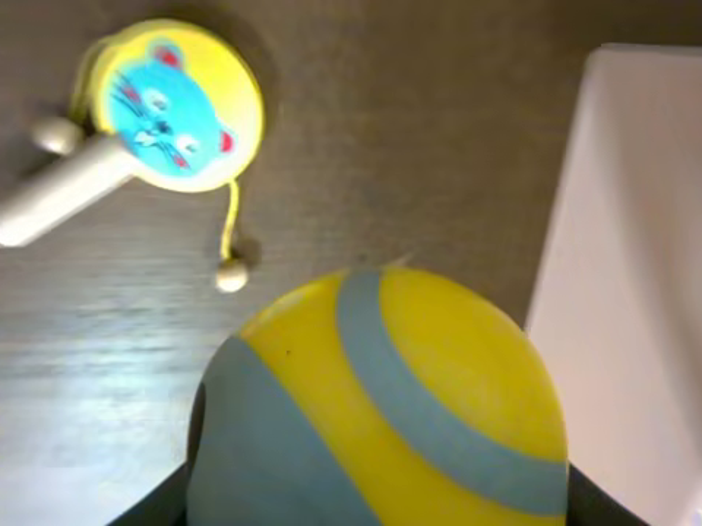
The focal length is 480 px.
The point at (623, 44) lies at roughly one hundred thirty-nine millimetres from the camera.
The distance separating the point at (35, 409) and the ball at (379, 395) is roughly two hundred thirty millimetres.
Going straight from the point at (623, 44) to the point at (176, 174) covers one hundred forty-six millimetres.
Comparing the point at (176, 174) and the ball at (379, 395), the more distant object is the point at (176, 174).
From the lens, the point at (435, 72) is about one hundred forty-eight millimetres away.
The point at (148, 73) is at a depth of one hundred forty-five millimetres.
